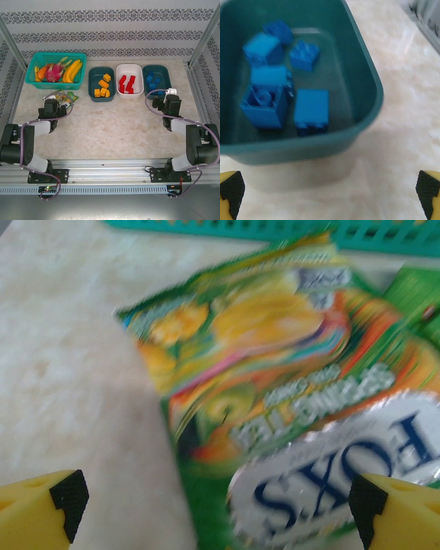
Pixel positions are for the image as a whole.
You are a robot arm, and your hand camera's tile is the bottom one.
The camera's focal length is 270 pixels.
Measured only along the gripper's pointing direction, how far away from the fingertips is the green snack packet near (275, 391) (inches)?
Around 1.3 in forward.
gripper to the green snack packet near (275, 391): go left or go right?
For the green snack packet near (275, 391), it's right.
